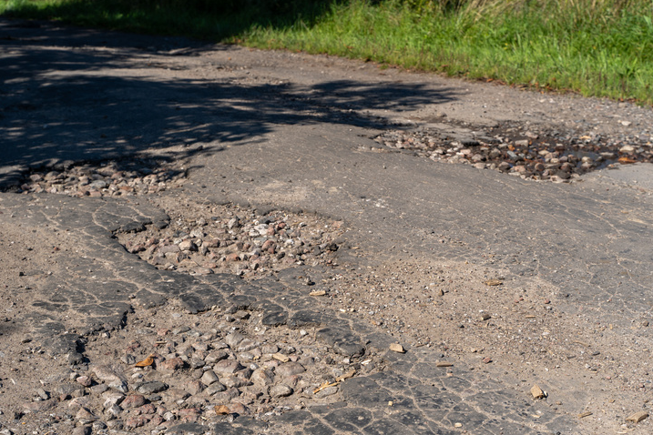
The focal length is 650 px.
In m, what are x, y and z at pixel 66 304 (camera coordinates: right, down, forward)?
(-1.19, 0.40, 3.02)

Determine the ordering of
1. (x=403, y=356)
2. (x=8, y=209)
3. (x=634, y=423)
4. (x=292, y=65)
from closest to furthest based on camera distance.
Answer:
(x=634, y=423) → (x=403, y=356) → (x=8, y=209) → (x=292, y=65)

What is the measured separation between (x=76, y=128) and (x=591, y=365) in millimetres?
4529

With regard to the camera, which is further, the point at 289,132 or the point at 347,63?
the point at 347,63

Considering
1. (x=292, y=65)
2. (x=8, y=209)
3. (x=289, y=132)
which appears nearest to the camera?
(x=8, y=209)

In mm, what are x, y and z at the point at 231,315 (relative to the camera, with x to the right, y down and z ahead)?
(-432, 447, 2978)

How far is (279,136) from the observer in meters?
5.36

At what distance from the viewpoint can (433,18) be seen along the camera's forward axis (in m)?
9.87

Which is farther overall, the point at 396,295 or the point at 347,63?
the point at 347,63

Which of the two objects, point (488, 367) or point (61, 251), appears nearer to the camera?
point (488, 367)

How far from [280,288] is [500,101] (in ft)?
15.1

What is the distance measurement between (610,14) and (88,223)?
748 centimetres

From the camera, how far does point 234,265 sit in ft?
11.3

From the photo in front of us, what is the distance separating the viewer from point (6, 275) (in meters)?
3.30

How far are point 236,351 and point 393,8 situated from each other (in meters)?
8.95

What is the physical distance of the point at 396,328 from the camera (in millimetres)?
2862

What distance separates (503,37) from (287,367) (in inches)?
298

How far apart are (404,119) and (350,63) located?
3.38 m

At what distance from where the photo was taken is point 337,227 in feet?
12.5

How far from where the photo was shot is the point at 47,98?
6.60m

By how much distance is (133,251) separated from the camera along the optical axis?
3.59 m

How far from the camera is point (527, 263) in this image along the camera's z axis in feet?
11.2

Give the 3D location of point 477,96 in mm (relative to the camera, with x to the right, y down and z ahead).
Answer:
(1675, -1336, 7186)
